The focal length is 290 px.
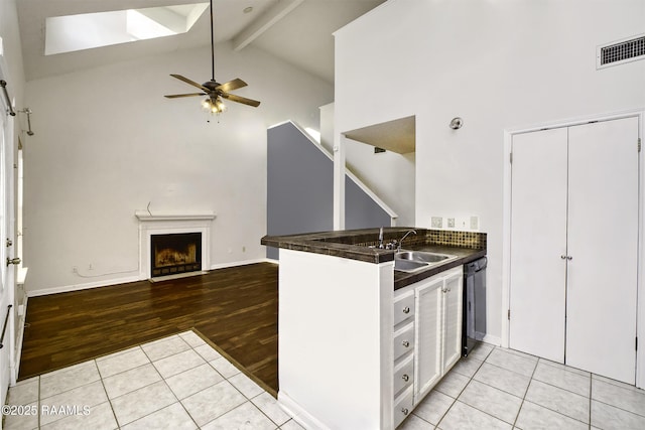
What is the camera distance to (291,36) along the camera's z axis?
19.6 ft

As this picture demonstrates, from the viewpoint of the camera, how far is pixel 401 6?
10.7 ft

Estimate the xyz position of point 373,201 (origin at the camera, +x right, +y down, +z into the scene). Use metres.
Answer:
(0.84, -0.22, 4.73)

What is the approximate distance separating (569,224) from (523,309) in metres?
0.83

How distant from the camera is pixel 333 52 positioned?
643 centimetres

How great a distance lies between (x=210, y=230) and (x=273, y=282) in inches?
73.1

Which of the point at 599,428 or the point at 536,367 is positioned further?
the point at 536,367

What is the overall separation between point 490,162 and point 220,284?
4.20m

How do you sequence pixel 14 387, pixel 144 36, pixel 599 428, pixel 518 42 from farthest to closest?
pixel 144 36 > pixel 518 42 > pixel 14 387 > pixel 599 428

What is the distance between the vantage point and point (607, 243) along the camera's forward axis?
2168 mm

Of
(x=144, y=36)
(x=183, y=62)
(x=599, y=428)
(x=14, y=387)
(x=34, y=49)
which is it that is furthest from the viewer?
(x=183, y=62)

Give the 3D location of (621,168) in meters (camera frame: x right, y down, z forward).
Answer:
(2.19, -0.34, 2.10)

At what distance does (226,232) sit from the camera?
6.01 m

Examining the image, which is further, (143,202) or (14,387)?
(143,202)

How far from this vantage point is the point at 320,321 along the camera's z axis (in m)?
1.60

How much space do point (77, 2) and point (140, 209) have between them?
3.12m

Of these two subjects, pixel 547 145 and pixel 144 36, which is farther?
pixel 144 36

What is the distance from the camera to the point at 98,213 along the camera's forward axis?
14.9ft

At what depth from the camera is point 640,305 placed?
2.05m

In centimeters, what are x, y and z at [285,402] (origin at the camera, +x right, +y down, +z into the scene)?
(-23, 120, 183)

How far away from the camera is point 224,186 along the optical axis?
19.6 feet

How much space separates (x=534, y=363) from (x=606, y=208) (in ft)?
4.41

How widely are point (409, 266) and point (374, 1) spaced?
447 cm
